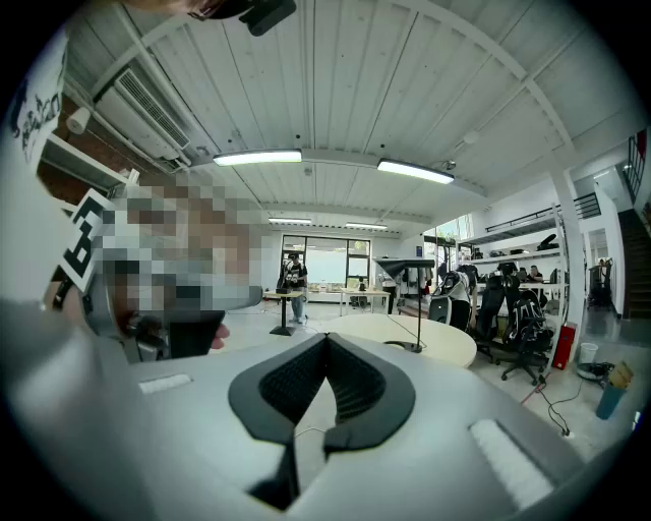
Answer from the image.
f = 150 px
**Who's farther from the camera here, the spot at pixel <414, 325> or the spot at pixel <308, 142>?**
spot at pixel <308, 142>

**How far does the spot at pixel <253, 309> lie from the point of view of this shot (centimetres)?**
327

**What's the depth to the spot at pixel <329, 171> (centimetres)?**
215

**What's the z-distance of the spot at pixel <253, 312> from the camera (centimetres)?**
307

